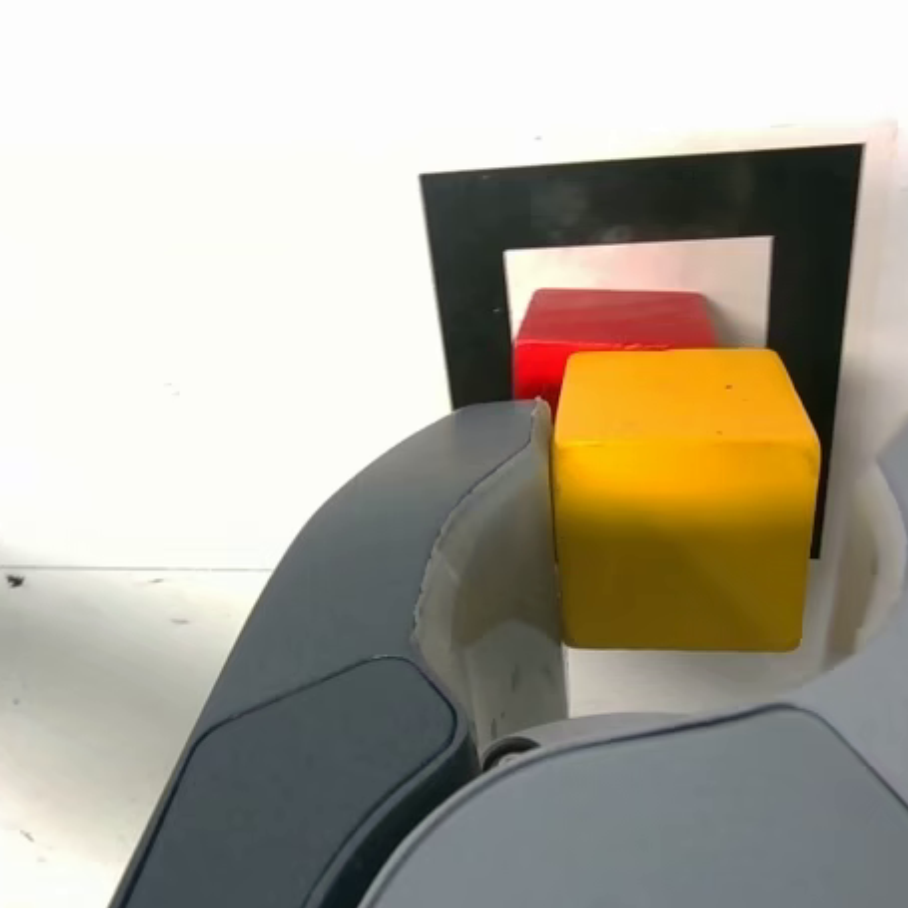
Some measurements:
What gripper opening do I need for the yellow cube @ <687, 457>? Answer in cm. Best guess: 3.7 centimetres.
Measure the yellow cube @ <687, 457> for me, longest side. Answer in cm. Roughly 5.3 centimetres at its longest.
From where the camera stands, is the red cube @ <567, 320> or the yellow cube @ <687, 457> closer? The yellow cube.
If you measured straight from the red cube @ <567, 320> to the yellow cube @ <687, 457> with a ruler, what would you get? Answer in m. 0.063 metres or so.
